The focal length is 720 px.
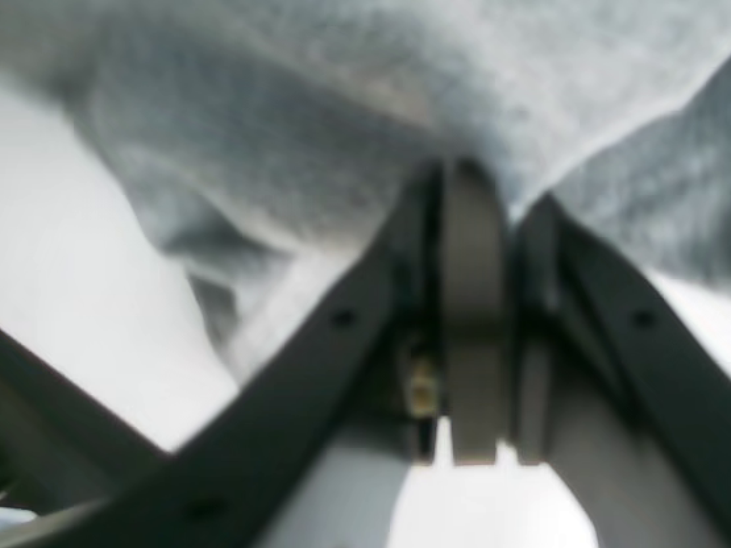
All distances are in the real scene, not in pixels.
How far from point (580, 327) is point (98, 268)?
0.24 meters

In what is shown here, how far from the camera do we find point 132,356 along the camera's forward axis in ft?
0.91

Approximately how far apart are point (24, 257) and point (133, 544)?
0.28 meters

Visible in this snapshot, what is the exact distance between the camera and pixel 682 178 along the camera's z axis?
150 mm

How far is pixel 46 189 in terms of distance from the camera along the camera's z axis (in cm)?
30.4

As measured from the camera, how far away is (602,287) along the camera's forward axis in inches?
3.31

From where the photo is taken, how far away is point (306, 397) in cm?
7.4

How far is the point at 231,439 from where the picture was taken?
7.0cm

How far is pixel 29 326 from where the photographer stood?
30.9 cm

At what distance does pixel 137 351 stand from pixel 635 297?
0.738ft

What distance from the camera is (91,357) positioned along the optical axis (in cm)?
29.0

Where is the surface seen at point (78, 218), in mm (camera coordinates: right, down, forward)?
(-104, -21, 293)

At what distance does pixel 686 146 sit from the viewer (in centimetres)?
14.9

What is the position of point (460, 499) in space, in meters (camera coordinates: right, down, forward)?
(0.027, 0.063, 0.203)

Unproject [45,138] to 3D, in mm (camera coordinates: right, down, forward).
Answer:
(-120, -53, 303)
